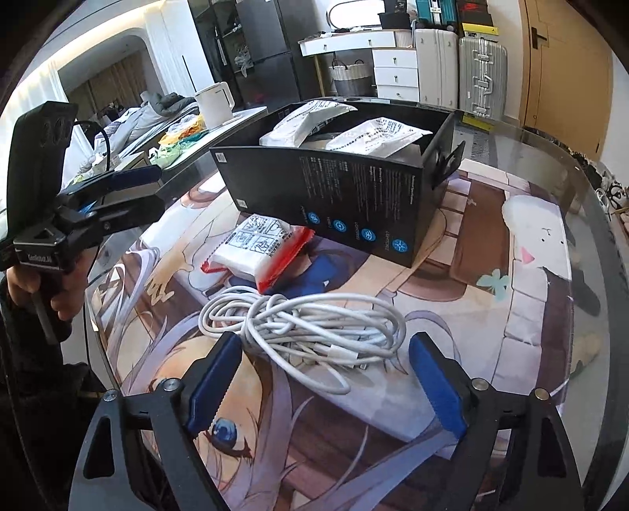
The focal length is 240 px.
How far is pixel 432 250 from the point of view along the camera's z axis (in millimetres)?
158

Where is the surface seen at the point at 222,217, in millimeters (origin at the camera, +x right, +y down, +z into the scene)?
(-105, -57, 226)

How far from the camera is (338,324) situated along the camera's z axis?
0.116 m

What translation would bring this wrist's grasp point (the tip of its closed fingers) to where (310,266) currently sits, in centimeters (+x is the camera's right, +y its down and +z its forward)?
(-1.2, -4.1, 3.8)

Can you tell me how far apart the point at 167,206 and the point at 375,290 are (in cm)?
31.4

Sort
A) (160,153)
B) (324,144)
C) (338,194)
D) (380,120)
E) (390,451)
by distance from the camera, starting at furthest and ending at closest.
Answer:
(160,153)
(324,144)
(380,120)
(338,194)
(390,451)

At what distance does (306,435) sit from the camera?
0.332ft

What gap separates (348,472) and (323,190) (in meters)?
0.157

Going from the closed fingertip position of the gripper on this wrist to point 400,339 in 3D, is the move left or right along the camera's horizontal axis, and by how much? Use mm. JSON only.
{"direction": "right", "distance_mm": 35}

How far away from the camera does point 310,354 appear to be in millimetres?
122

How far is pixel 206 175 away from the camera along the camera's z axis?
0.321 metres

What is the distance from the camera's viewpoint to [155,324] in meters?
0.157

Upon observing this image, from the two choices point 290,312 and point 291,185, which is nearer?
point 290,312

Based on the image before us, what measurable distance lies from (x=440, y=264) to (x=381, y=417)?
103 millimetres

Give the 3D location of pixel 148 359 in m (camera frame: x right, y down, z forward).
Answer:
(-0.135, 0.066, 0.138)

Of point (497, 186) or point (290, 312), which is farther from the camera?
point (497, 186)

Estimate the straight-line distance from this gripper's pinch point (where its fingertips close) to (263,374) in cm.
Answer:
4.2

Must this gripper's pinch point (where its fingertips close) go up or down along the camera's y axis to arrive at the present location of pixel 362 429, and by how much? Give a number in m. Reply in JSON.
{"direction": "down", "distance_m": 0.040}

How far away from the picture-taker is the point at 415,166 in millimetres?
98

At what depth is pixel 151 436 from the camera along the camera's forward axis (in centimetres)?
10.1

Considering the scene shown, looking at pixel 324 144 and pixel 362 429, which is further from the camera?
pixel 324 144

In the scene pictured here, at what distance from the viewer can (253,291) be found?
15.8 centimetres

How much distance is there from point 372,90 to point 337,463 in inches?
89.33

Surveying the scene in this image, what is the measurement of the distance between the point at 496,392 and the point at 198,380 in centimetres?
10.7

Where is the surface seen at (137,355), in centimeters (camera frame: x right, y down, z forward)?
(-15.2, 6.6, 14.2)

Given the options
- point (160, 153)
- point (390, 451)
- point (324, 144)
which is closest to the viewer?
point (390, 451)

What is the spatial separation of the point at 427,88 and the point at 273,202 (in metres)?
1.825
